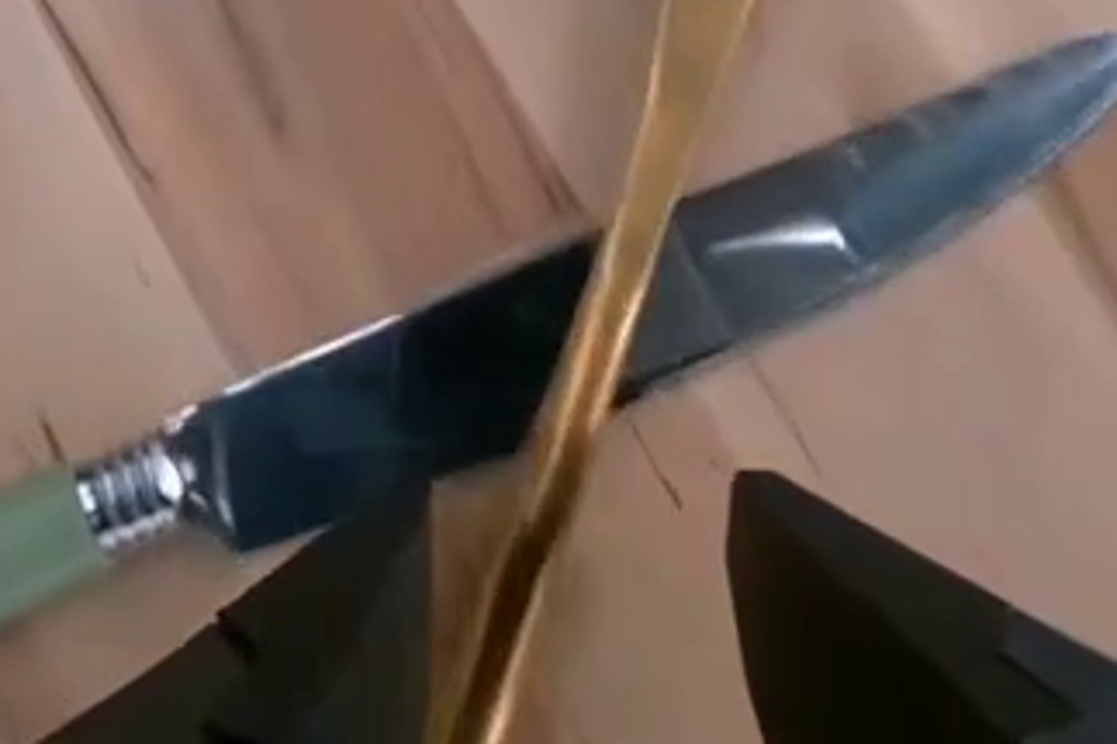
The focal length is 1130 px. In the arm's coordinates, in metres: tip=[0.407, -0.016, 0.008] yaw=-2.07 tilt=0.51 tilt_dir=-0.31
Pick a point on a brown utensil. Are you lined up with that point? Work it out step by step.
Brown utensil: at (651, 226)
Spot straight below the gripper: (592, 516)
Gap right in the picture ≈ 0.007 m
Gap up in the picture ≈ 0.032 m
Picture right, in the arm's axes = (cos(yaw), sin(yaw)) = (cos(-2.07), sin(-2.07)) = (-0.479, -0.878)
Picture up, in the arm's axes = (-sin(yaw), cos(yaw)) = (0.878, -0.479)
Move = gap right · picture right + gap up · picture up = 0.007 · (-0.479, -0.878) + 0.032 · (0.878, -0.479) = (0.025, -0.021) m
Goal = tip + move = (0.407, -0.016) + (0.025, -0.021) = (0.432, -0.037) m
Length of the move = √(0.025² + (-0.021)²) = 0.033 m
Lined up (within 0.02 m)? 0.033 ≥ 0.02, so no
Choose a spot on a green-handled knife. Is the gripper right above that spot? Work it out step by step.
Green-handled knife: at (496, 413)
Spot straight below the gripper: (592, 516)
Gap right in the picture ≈ -0.011 m
Gap up in the picture ≈ 0.011 m
Picture right, in the arm's axes = (cos(yaw), sin(yaw)) = (cos(-2.07), sin(-2.07)) = (-0.479, -0.878)
Picture up, in the arm's axes = (-sin(yaw), cos(yaw)) = (0.878, -0.479)
Move = gap right · picture right + gap up · picture up = -0.011 · (-0.479, -0.878) + 0.011 · (0.878, -0.479) = (0.015, 0.004) m
Goal = tip + move = (0.407, -0.016) + (0.015, 0.004) = (0.422, -0.012) m
Length of the move = √(0.015² + 0.004²) = 0.016 m
Lined up (within 0.02 m)? 0.016 < 0.02, so yes
